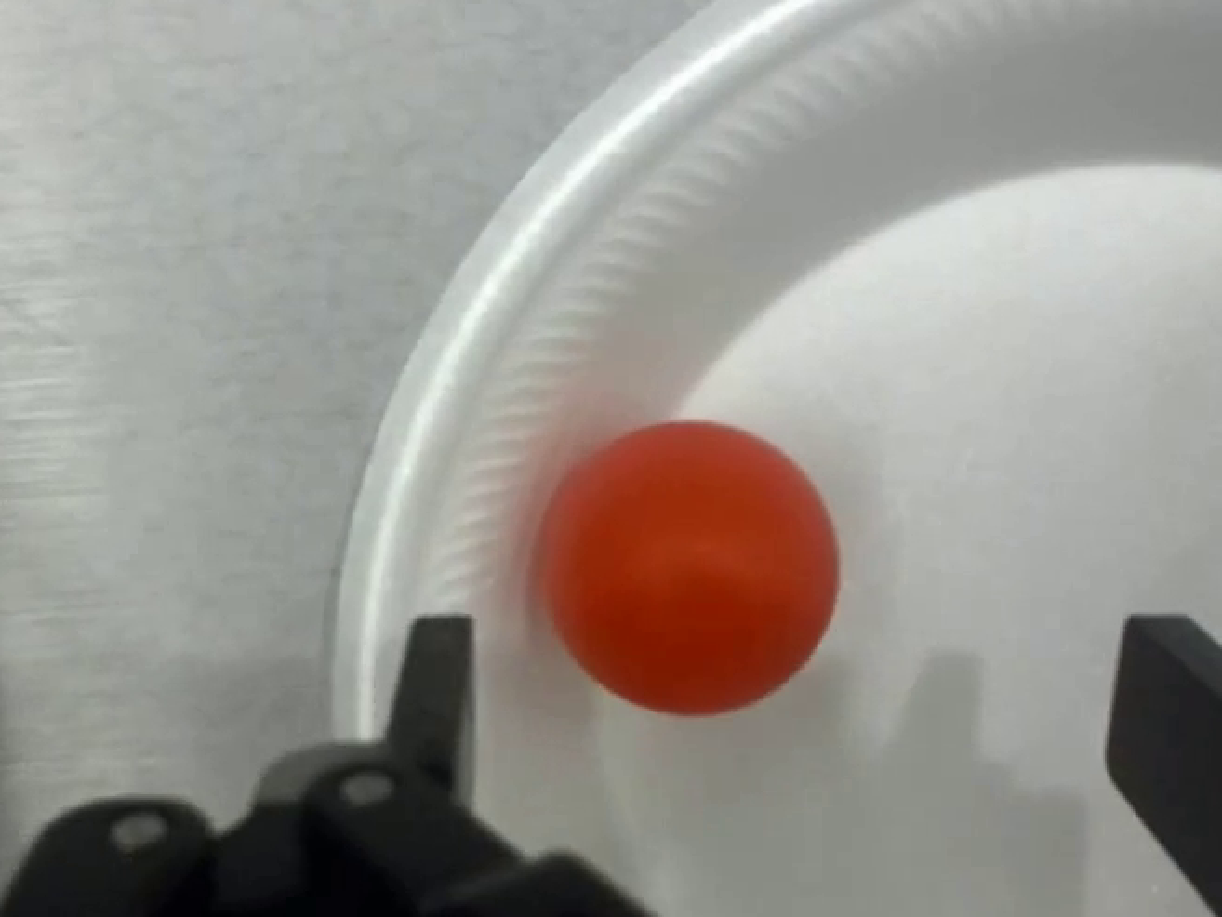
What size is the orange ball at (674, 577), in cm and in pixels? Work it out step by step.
Physical size ≈ 3.9 cm
Edges: (565, 643), (817, 491)
Apparent size = sqrt((817 - 565)^2 + (643 - 491)^2) = 294 px
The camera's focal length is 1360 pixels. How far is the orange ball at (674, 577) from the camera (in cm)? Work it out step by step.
Distance = focal length * physical size / apparent size = 1360 * 3.9 / 294 = 18.0 cm
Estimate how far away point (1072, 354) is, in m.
0.196
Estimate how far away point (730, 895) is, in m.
0.217
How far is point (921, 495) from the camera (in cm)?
20.2
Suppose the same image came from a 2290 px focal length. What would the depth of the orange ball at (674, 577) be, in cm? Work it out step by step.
Distance = focal length * physical size / apparent size = 2290 * 3.9 / 294 = 30.4 cm
